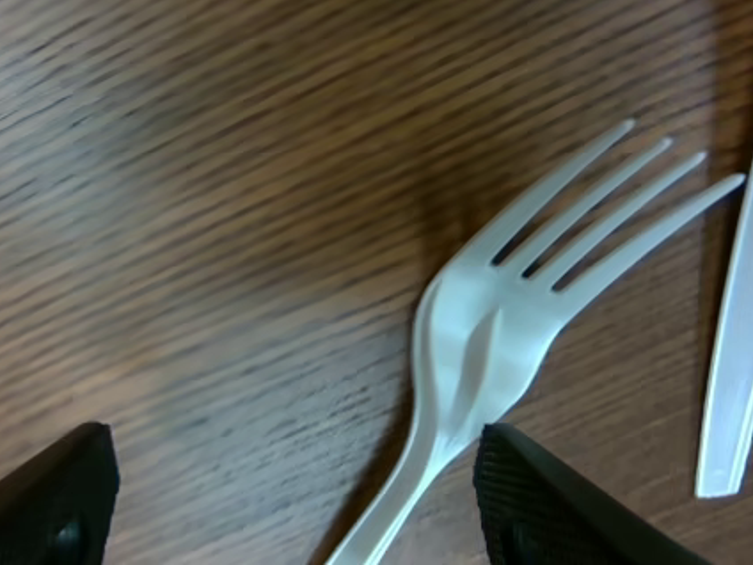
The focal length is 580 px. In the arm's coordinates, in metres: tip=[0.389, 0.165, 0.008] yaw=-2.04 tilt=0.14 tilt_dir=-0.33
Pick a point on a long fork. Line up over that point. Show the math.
Long fork: at (491, 317)
Spot straight below the gripper: (298, 385)
Error right in the picture ≈ 0.036 m
Error up in the picture ≈ 0.016 m
Picture right, in the arm's axes = (cos(yaw), sin(yaw)) = (cos(-2.04), sin(-2.04)) = (-0.452, -0.892)
Picture up, in the arm's axes = (-sin(yaw), cos(yaw)) = (0.892, -0.452)
Move = error right × picture right + error up × picture up = 0.036 × (-0.452, -0.892) + 0.016 × (0.892, -0.452) = (-0.002, -0.039) m
New position = tip + move = (0.389, 0.165) + (-0.002, -0.039) = (0.387, 0.126) m
Length of the move = √((-0.002)² + (-0.039)²) = 0.039 m
Lined up before moving (within 0.02 m)? 0.039 ≥ 0.02, so no
